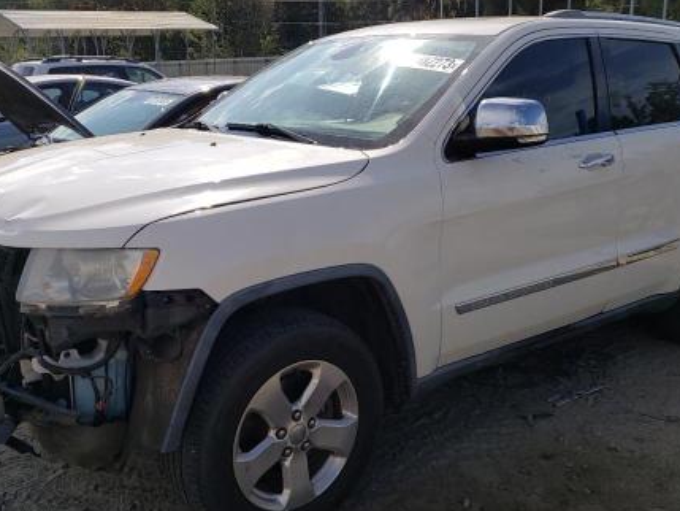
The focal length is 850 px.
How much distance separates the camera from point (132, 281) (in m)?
2.61

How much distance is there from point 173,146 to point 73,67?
1192 cm

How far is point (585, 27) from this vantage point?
410 cm

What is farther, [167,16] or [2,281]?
[167,16]

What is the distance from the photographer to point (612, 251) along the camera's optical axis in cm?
409

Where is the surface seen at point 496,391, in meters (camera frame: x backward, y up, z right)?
(-4.48, -0.72, 0.84)

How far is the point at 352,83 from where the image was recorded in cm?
380

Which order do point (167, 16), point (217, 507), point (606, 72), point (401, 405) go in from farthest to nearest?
point (167, 16), point (606, 72), point (401, 405), point (217, 507)

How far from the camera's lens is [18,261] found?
2.87 m

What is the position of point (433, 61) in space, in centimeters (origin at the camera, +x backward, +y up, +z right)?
(-367, 84, 41)

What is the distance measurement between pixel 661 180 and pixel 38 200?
3033 mm

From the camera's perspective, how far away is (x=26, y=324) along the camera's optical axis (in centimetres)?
282

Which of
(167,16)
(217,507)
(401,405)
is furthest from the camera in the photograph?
(167,16)

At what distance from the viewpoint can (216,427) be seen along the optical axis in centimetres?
277

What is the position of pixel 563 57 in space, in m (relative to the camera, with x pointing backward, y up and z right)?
(-3.96, 0.93, 1.05)

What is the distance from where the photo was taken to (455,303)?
3.38 meters

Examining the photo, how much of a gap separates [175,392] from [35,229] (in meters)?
0.68

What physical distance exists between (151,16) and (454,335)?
32426 millimetres

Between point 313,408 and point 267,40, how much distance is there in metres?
43.1

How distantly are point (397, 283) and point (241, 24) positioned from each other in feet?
144

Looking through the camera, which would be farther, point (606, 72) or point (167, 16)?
point (167, 16)

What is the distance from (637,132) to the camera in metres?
4.23

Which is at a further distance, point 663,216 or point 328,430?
point 663,216
